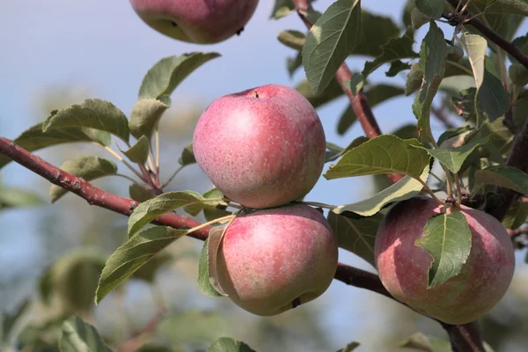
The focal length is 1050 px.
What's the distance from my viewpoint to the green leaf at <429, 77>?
22.9 inches
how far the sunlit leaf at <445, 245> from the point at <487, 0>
6.4 inches
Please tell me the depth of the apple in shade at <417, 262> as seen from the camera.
22.9 inches
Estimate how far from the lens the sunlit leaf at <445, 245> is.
21.7 inches
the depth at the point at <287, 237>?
23.0 inches
